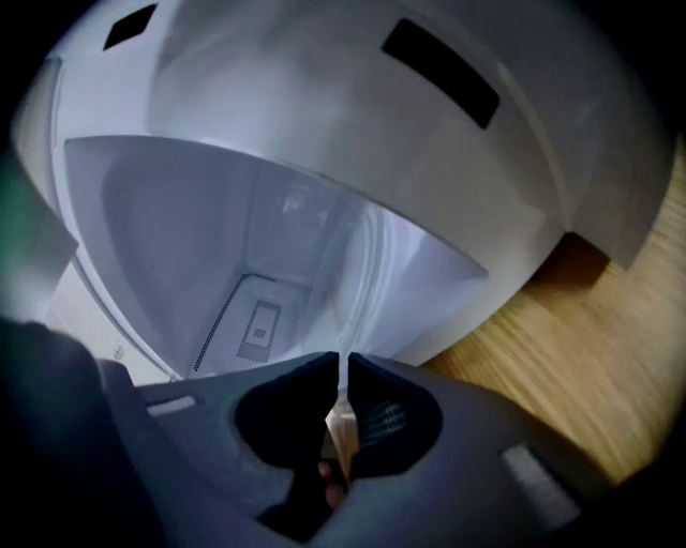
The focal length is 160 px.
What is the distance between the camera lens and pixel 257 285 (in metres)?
0.333

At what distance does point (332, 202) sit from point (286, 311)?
0.238 meters

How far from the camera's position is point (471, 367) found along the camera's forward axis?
0.074m

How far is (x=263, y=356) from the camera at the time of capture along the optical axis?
244mm

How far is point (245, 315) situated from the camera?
282mm

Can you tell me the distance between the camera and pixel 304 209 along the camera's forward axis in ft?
0.860

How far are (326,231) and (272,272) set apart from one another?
0.160 metres

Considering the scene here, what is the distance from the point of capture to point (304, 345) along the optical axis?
0.281 m

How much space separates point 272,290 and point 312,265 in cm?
10.7

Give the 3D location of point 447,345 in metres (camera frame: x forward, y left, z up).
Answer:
(0.074, -0.056, -0.040)

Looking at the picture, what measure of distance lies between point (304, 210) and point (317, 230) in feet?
0.145

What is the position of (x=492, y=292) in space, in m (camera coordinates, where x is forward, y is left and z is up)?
(0.051, -0.060, -0.008)

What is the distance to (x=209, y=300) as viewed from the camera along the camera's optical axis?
229mm

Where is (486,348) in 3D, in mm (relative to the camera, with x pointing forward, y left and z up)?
(70, -83, -45)

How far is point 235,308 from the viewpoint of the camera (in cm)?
27.5

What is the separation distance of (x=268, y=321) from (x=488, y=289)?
1.102ft

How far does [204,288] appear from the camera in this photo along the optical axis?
0.216 metres
